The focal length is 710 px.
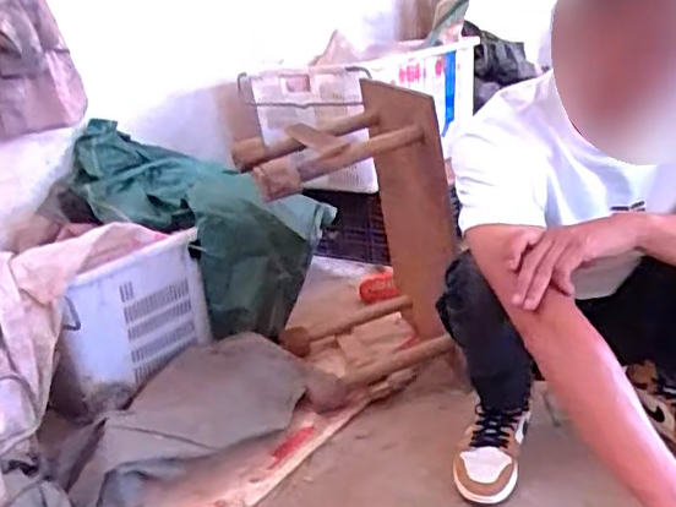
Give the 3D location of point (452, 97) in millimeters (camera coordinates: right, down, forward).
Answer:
(319, -435, 1980)

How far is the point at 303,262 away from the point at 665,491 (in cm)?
98.2

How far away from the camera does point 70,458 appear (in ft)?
3.92

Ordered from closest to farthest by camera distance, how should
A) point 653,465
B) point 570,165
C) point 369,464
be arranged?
point 653,465 → point 570,165 → point 369,464

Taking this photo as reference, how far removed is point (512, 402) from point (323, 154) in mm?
532

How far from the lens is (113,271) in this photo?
126.2 cm

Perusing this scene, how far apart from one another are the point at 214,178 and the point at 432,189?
21.22 inches

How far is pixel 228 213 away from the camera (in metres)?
1.36

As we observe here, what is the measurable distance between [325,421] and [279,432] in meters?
0.09

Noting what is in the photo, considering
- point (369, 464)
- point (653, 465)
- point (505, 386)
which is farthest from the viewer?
point (369, 464)

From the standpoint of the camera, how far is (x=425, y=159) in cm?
128.2

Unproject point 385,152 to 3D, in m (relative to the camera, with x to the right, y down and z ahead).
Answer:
(0.087, -0.187, 1.318)

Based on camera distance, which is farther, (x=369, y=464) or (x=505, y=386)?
(x=369, y=464)

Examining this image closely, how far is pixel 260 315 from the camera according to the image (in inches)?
57.26

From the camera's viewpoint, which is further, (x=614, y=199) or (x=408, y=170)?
(x=408, y=170)

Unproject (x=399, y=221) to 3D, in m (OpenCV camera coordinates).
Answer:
(0.129, -0.067, 1.479)

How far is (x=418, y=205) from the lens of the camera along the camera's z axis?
138.4 centimetres

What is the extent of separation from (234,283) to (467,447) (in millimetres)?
558

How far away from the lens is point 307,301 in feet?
5.71

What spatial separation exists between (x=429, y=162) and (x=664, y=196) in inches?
16.94

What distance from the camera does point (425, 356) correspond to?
4.750 ft

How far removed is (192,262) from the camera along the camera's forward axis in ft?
4.69
